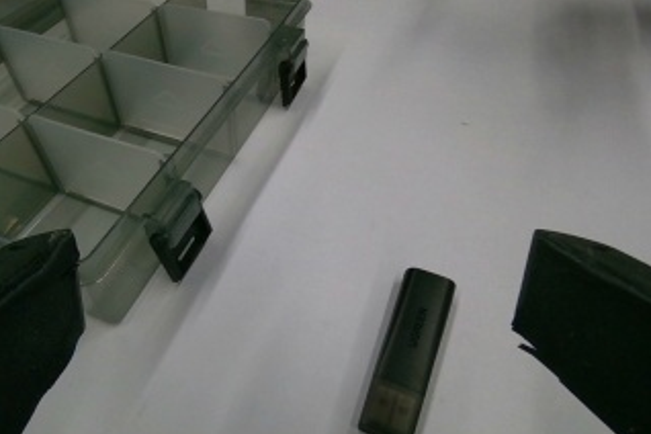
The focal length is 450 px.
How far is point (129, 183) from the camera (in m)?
0.171
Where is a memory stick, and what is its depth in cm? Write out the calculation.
Location: (406, 357)
Edge pixels: (382, 350), (433, 365)
Apparent size = √((433 - 382)² + (365 - 350)²) = 53 px
Actual size ≈ 1.7 cm
Depth = focal length · actual size / apparent size = 450 · 1.7 / 53 = 14.4 cm
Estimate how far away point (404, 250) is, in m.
0.181
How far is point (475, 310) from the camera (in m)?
0.164
